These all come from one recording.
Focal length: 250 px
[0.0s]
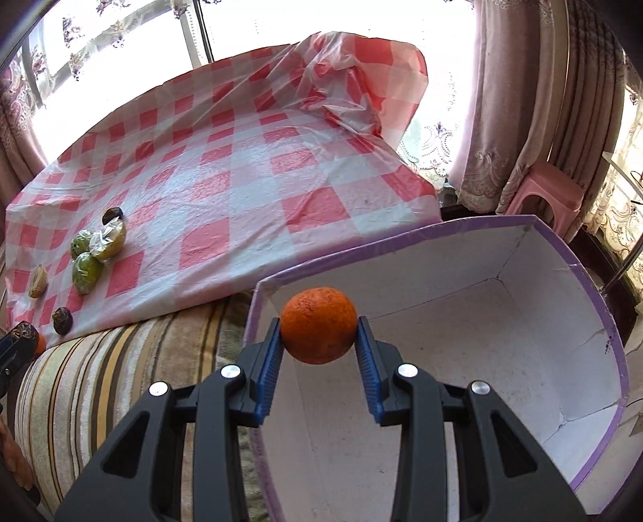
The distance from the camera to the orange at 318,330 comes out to 4 inches.
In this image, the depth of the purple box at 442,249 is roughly 9 inches.
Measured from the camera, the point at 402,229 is 8 inches away.
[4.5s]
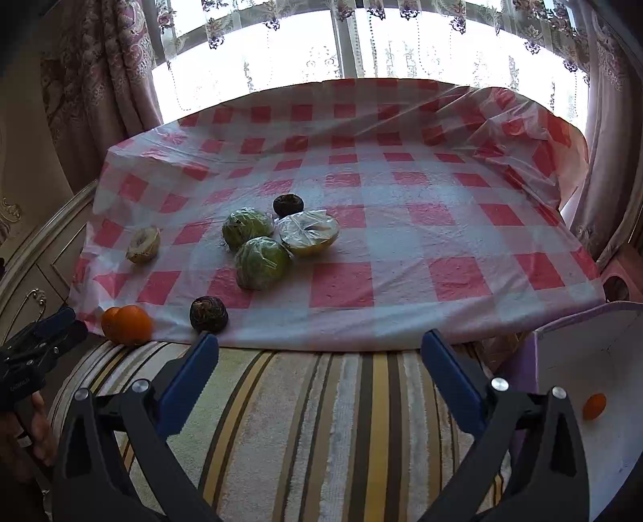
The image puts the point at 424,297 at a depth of 8 inches.
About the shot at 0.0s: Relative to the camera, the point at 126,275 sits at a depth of 9 inches.
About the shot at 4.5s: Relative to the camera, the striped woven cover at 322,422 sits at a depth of 5 inches.
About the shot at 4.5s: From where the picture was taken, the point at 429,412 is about 5 inches away.
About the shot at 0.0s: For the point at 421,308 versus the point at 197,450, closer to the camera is the point at 197,450.
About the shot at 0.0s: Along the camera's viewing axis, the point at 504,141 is 27 inches out.
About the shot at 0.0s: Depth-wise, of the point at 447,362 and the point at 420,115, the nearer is the point at 447,362.
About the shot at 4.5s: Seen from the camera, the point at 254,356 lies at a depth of 7 inches.
